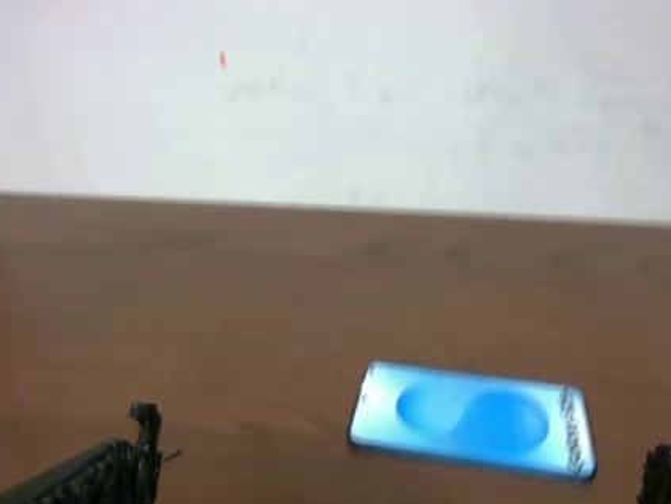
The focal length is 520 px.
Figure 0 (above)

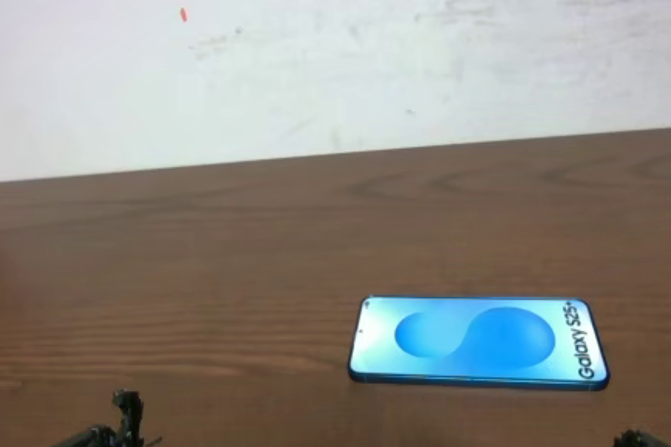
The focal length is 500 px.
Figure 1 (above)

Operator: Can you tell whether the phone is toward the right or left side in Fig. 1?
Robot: right
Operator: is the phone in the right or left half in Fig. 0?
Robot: right
